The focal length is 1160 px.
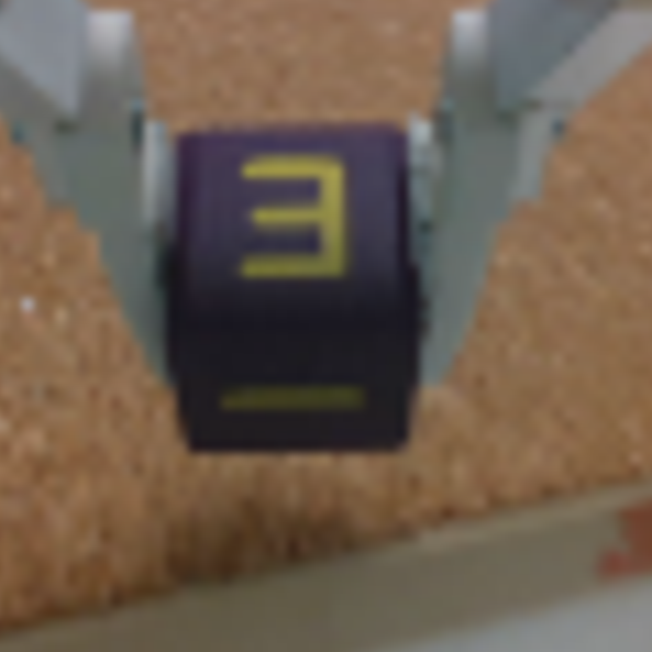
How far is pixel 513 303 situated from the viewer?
286 millimetres

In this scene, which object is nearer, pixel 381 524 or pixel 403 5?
pixel 381 524

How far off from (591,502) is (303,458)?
0.062 meters

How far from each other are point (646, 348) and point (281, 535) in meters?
0.107

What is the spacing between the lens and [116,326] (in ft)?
0.861

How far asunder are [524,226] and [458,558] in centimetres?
10.6

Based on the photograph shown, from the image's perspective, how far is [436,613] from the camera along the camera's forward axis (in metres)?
0.253

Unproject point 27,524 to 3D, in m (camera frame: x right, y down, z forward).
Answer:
(-0.056, 0.037, 0.220)

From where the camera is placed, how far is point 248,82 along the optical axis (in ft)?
1.148

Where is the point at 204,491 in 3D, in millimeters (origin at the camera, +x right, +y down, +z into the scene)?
(-24, 33, 230)

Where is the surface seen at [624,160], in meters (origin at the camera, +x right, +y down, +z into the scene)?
(0.088, -0.049, 0.343)

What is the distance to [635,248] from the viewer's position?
30.9 cm

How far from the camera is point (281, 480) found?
23.5 centimetres

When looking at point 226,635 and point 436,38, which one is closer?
point 226,635

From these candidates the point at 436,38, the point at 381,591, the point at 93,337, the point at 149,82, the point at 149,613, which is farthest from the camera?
the point at 436,38

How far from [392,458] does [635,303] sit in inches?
3.40

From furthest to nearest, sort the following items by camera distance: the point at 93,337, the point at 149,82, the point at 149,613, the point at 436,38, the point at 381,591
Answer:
the point at 436,38 > the point at 149,82 > the point at 93,337 > the point at 381,591 > the point at 149,613

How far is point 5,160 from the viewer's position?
12.01 inches

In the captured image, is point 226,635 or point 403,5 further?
point 403,5

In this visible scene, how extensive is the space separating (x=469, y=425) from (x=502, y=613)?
0.148 ft

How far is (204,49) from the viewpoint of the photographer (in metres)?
0.361

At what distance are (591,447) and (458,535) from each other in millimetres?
39

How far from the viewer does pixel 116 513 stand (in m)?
0.224
